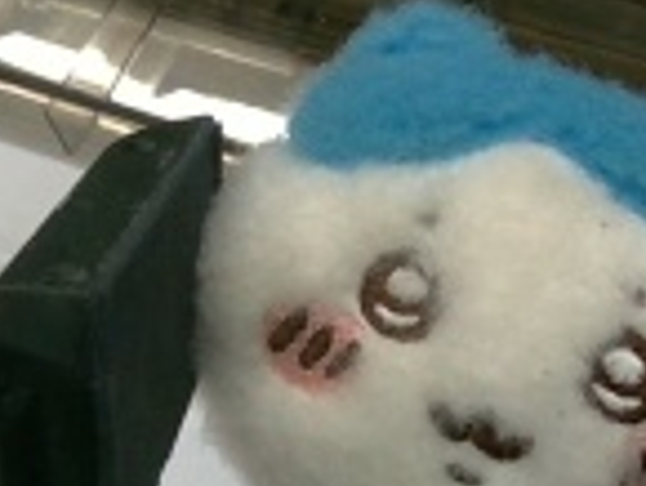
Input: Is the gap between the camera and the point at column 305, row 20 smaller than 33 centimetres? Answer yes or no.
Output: yes
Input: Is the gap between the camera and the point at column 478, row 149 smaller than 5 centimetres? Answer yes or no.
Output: no
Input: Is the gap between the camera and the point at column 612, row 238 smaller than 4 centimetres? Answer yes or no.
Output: no
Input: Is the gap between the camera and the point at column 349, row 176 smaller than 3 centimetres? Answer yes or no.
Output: no
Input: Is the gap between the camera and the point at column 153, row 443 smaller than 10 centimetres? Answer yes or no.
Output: yes
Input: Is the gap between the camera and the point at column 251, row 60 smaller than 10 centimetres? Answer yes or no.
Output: no
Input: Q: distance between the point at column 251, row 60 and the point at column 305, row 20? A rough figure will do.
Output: 2 centimetres
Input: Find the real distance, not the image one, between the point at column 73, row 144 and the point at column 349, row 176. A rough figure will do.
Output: 14 centimetres
